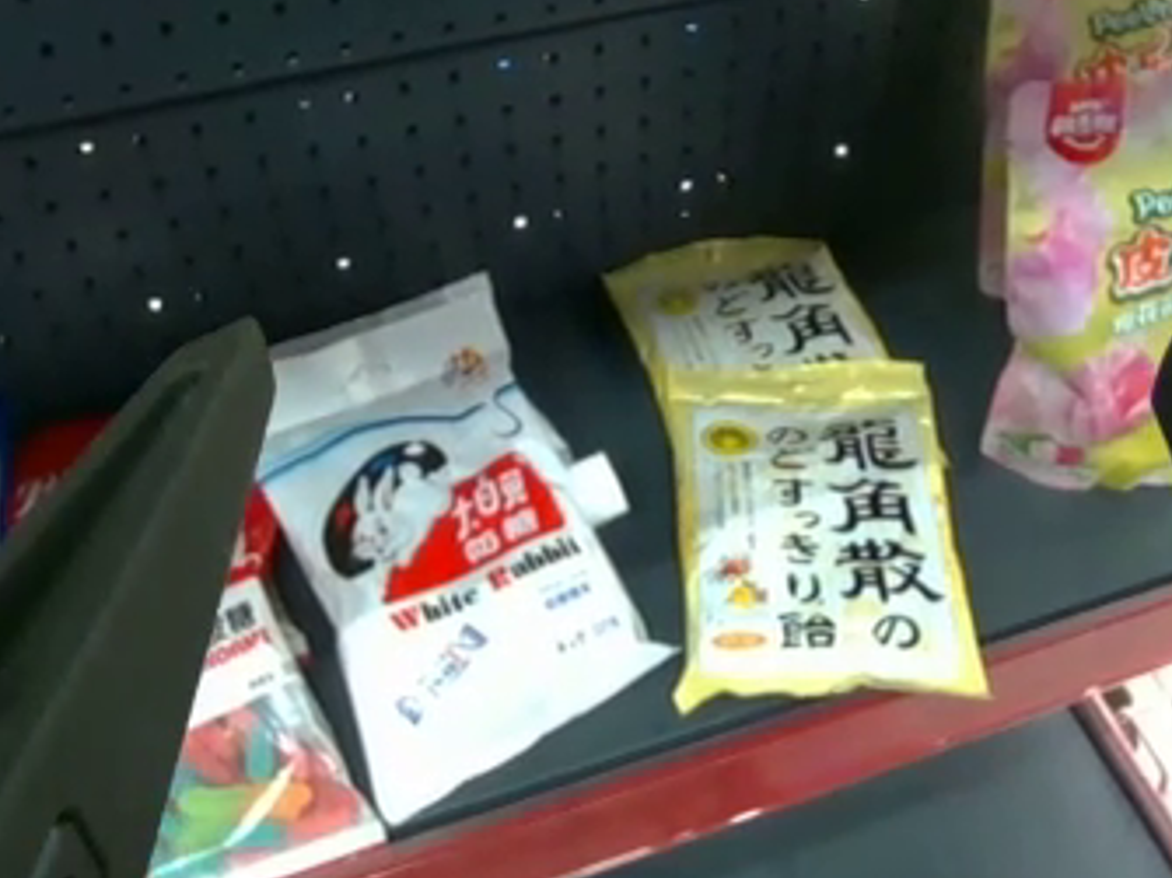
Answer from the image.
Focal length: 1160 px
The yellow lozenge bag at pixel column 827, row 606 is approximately twelve centimetres in width.
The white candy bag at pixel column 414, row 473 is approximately twelve centimetres in width.
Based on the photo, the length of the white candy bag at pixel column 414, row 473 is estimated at twenty-one centimetres.
